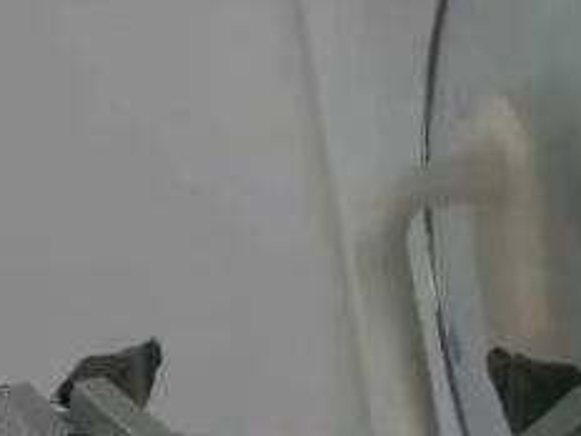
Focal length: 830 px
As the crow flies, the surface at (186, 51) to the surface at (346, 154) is 15.6 cm.
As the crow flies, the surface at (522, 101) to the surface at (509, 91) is 0.8 cm.
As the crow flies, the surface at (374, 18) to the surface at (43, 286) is 30.6 cm.
